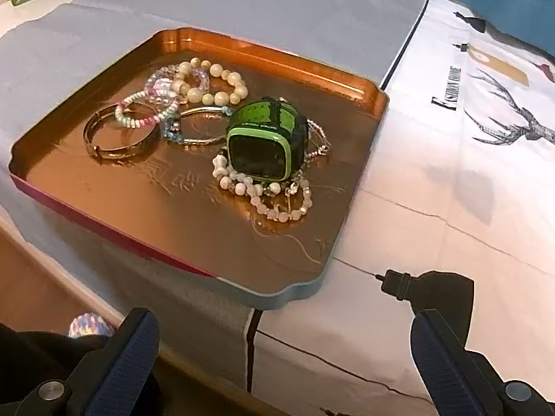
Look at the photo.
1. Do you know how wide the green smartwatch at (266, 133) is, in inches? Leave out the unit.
2.1
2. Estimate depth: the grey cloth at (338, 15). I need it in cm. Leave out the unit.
50.4
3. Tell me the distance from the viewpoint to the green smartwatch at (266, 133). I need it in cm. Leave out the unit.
23.6
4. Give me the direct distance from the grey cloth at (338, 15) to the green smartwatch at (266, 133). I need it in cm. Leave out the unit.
36.7
